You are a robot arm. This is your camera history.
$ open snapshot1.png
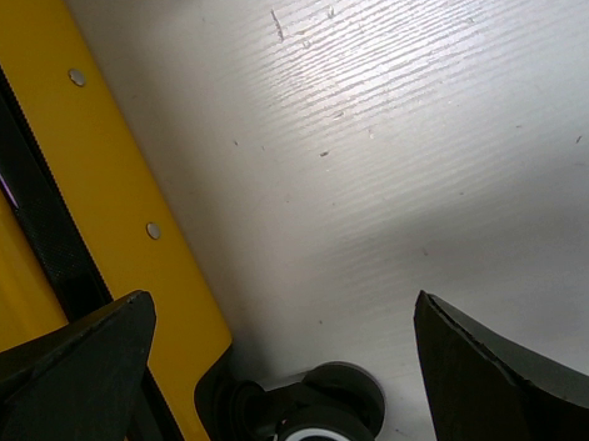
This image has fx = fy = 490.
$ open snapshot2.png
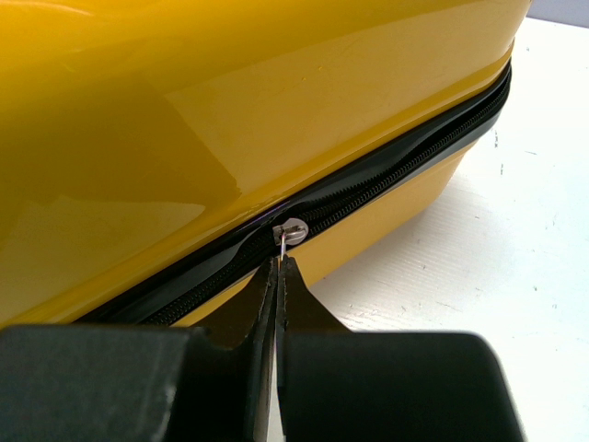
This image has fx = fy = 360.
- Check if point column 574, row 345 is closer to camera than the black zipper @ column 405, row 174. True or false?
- false
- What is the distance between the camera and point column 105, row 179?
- roughly 9.5 cm
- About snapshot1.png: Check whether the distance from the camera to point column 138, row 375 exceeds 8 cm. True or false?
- true
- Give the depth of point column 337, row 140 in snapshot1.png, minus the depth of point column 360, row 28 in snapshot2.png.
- 14.7 cm
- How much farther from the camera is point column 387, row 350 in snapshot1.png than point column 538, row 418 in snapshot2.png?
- 5.7 cm
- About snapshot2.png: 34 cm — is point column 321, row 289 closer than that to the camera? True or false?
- true
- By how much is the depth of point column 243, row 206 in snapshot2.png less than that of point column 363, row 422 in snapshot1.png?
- 13.8 cm
